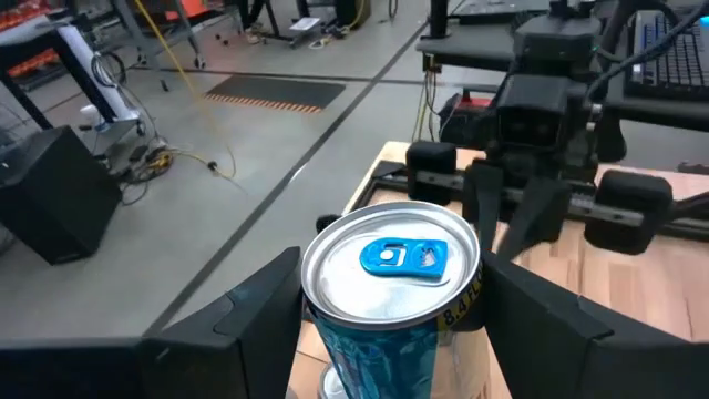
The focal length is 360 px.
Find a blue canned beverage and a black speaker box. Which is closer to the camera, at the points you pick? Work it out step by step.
Blue canned beverage: at (392, 269), depth ≈ 9.4 cm
Black speaker box: at (60, 192), depth ≈ 195.4 cm
Comparison: 9.4 < 195.4
Closer: blue canned beverage
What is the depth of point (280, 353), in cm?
7.8
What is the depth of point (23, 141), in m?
2.074
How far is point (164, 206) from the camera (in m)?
2.369
